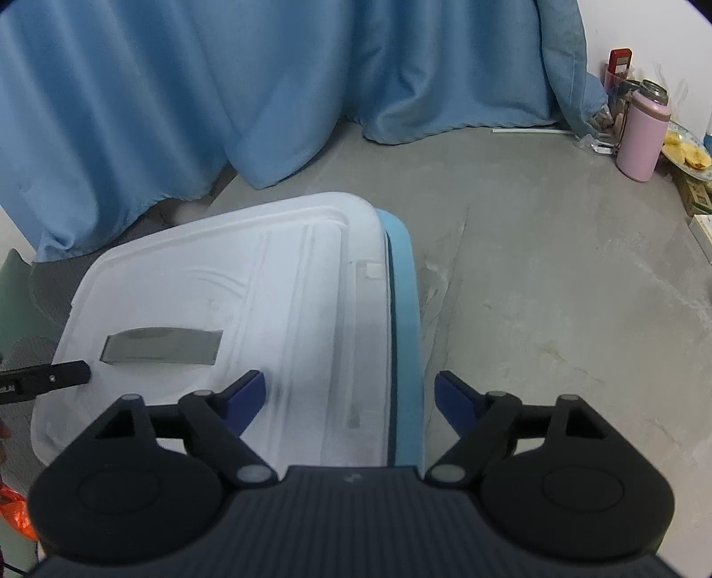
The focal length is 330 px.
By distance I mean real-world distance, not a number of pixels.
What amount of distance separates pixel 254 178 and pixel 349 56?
279 mm

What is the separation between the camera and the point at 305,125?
1.636 feet

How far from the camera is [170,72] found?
0.471m

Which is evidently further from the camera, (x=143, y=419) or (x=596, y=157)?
(x=596, y=157)

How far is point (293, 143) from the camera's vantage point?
0.522m

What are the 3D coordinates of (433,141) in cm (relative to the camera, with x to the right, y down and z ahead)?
(14.2, -29.2, 54.3)

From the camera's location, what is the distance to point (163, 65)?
451 millimetres

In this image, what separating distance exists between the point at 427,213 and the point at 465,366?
224mm

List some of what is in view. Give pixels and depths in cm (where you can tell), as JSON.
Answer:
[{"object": "grey round table", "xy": [556, 311], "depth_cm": 31.2}, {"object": "pale blue box", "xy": [403, 329]}]

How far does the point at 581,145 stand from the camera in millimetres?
464

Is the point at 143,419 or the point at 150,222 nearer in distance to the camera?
the point at 143,419

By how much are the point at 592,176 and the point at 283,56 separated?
21.57 inches

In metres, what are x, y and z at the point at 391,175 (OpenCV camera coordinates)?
(0.058, -0.202, 0.503)

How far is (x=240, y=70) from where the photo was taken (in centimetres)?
46.3

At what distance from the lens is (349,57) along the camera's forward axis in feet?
1.414

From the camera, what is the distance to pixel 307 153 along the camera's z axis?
546 mm

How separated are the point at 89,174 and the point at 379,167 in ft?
2.137

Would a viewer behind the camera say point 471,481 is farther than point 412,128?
No
